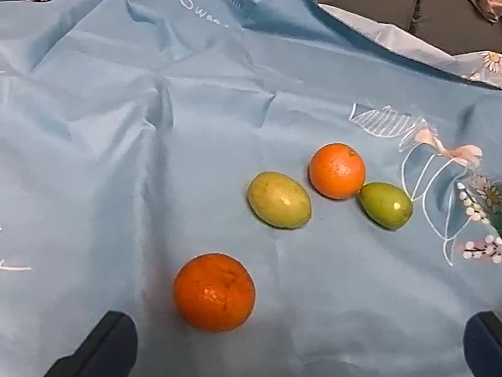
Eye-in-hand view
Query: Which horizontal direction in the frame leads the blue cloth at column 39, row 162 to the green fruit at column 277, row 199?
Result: right
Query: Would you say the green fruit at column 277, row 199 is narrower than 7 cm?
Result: yep
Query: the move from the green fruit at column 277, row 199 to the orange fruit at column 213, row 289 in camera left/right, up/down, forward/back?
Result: left by 2.6 cm / down by 4.4 cm / back by 7.6 cm
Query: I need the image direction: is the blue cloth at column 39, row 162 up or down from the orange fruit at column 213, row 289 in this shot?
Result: up
